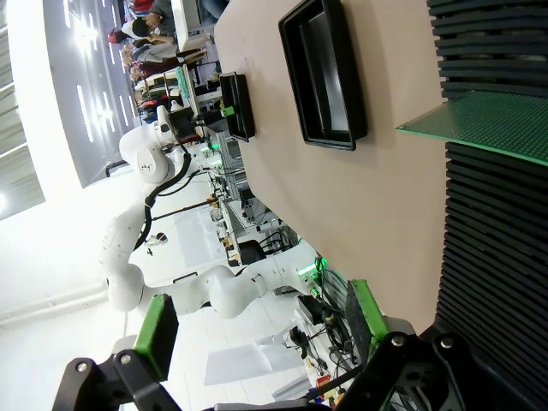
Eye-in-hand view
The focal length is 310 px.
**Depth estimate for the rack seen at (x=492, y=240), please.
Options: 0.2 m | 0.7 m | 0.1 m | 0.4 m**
0.2 m

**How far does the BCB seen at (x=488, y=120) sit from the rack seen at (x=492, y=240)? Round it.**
0.1 m

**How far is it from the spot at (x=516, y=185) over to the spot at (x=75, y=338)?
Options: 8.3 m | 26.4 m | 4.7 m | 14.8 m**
4.7 m

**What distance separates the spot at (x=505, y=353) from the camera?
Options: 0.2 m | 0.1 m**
0.2 m

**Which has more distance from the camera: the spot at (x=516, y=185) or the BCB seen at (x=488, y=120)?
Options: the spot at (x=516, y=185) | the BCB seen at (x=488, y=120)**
the spot at (x=516, y=185)

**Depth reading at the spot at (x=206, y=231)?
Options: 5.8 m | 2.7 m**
2.7 m

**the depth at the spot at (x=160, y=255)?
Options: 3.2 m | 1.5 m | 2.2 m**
3.2 m

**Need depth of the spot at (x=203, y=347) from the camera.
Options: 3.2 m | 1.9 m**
3.2 m

